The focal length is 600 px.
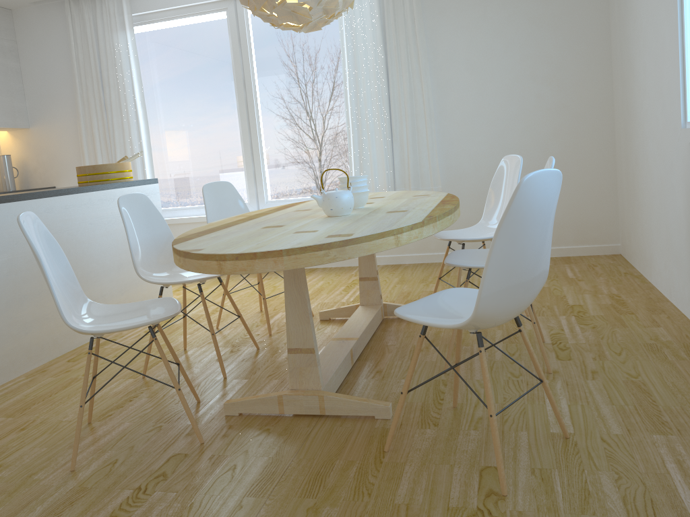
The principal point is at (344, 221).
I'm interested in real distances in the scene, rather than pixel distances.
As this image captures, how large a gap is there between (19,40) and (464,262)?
17.3ft

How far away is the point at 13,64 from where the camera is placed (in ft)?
19.1

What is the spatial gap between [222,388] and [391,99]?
301 cm

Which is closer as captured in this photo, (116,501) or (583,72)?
(116,501)

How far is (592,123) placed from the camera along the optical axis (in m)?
4.67

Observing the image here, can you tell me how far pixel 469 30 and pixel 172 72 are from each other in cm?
274

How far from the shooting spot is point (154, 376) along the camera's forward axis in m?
2.93

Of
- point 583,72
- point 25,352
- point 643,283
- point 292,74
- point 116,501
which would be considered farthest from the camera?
point 292,74

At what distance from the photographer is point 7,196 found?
314 cm

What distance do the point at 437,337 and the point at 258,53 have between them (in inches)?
131

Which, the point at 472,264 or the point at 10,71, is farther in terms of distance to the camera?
the point at 10,71

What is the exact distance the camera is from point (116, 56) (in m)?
5.52

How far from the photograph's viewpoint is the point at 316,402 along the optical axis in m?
2.29

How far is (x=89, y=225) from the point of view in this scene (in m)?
3.75

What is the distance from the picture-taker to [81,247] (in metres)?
3.67

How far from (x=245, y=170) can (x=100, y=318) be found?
3332 millimetres

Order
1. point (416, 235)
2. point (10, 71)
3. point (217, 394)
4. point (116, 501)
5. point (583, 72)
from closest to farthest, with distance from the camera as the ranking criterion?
point (116, 501) → point (416, 235) → point (217, 394) → point (583, 72) → point (10, 71)

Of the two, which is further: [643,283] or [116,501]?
[643,283]

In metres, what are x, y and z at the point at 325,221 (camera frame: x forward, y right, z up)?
(2.46, -0.08, 0.00)

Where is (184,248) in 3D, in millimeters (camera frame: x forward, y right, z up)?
(2043, -548, -95)

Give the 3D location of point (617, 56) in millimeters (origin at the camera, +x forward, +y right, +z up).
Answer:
(4356, 1991, 1204)

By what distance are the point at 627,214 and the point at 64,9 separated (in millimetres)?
5307

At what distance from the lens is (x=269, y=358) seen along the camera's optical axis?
304 centimetres
